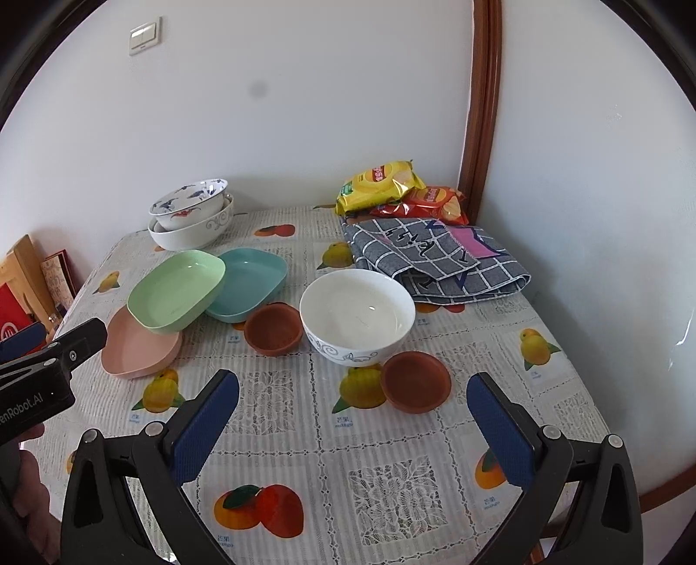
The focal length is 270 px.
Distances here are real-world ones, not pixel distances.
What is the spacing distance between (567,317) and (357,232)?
43.7cm

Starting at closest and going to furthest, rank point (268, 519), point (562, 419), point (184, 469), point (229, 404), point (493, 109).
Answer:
point (184, 469), point (229, 404), point (268, 519), point (562, 419), point (493, 109)

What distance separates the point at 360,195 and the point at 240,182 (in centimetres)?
29.2

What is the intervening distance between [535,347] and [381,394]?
0.757 ft

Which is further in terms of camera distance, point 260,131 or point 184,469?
point 260,131

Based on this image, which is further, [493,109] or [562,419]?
[493,109]

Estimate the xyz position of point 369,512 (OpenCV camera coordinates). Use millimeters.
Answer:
(13, 185, 174)

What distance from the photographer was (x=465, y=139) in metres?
0.570

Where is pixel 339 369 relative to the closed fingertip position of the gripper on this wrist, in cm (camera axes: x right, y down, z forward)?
(-1.7, 4.4, 15.9)

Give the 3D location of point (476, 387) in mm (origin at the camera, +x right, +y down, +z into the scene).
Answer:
(50, 37, 97)

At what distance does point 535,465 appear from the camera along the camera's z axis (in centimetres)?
5.4

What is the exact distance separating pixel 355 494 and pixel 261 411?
0.406 feet

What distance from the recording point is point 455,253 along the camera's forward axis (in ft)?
1.347

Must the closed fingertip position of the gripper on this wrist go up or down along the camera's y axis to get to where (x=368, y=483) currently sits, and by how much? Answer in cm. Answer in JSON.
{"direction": "down", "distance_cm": 12.9}

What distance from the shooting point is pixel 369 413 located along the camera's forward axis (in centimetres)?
24.9

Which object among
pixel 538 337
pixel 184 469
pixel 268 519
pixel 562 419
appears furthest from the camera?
pixel 538 337

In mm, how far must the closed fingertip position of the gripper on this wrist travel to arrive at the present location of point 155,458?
98

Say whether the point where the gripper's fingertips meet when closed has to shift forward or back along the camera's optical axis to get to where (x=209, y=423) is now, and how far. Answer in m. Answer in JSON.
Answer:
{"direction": "back", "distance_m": 0.052}

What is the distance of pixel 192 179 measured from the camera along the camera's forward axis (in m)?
0.510

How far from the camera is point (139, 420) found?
0.207 metres

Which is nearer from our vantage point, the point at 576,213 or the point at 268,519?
the point at 268,519

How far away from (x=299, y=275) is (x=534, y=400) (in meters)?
0.371

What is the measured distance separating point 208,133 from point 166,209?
0.642ft

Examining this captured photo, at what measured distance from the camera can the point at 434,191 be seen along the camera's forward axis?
52.3cm

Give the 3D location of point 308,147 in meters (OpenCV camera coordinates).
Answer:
(-0.102, -0.339, 0.534)

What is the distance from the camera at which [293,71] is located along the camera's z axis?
412 mm

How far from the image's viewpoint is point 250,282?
381mm
